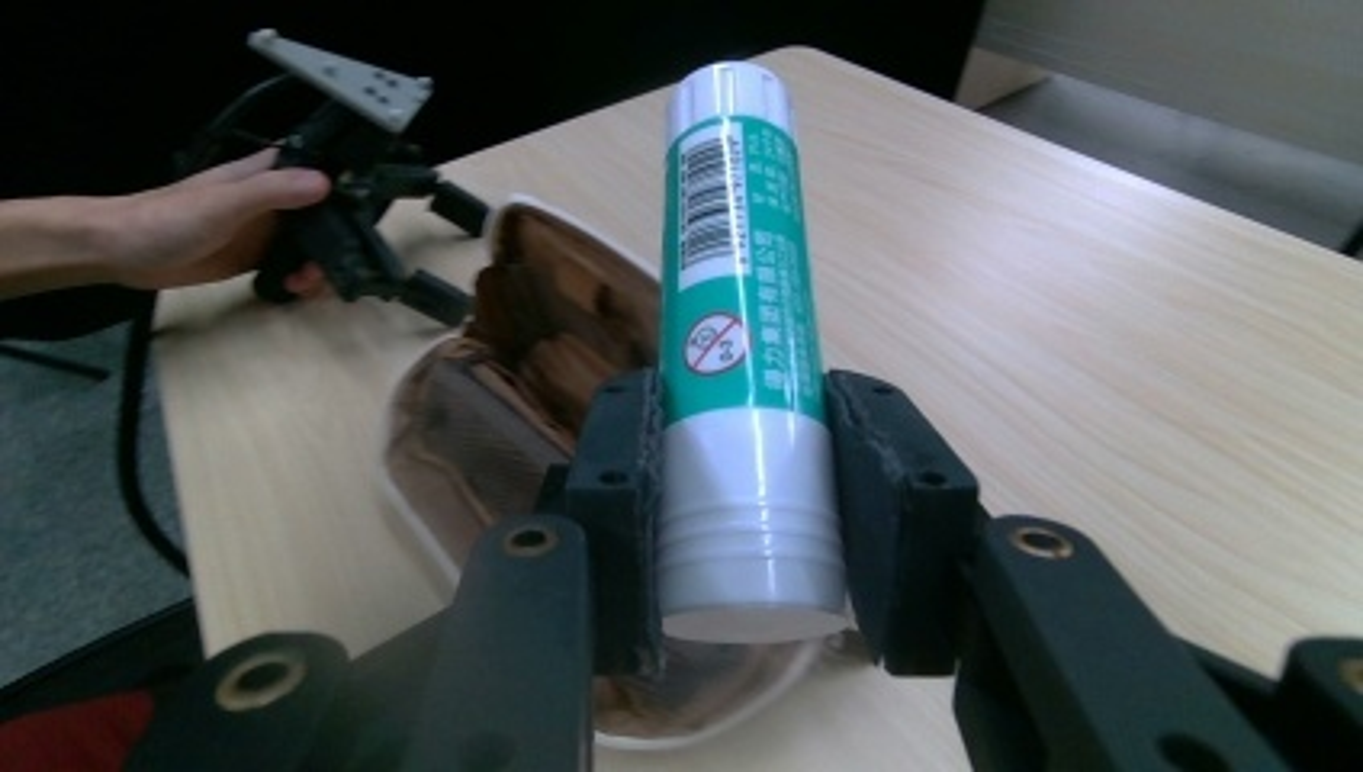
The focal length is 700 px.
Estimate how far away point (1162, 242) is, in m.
0.43
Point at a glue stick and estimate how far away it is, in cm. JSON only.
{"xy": [750, 545], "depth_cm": 8.7}
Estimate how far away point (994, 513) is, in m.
0.30
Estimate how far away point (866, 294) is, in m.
0.41
